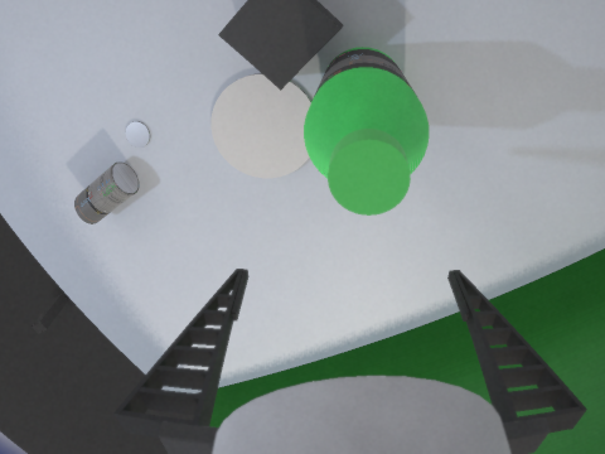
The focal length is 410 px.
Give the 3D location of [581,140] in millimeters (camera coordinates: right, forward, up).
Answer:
(231, 280, 72)

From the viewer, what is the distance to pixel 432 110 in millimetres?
290

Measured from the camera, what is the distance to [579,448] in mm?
266

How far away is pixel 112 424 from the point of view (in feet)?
7.545

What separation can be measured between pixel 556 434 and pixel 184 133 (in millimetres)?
425

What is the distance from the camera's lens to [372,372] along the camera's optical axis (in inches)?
19.37

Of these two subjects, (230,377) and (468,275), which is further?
(230,377)

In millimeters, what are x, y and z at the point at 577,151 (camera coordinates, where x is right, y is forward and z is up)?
(230, 286, 63)

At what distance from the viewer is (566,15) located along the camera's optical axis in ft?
0.764

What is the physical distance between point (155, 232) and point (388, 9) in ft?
0.936

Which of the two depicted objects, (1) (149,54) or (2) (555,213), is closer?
(1) (149,54)

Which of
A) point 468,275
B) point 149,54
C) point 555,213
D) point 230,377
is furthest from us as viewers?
point 230,377

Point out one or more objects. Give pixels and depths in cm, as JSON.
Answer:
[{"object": "cube", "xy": [280, 35], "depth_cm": 22.7}, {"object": "bottle", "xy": [366, 154], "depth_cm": 14.0}, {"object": "coaster", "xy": [261, 126], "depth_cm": 31.0}, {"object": "battery", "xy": [106, 193], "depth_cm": 32.5}, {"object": "coin", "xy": [138, 134], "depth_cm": 32.7}]

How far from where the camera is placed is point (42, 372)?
2124 millimetres

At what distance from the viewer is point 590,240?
325mm

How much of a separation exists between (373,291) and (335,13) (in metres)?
0.250

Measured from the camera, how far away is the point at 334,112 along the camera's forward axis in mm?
167

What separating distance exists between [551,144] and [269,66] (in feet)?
0.758
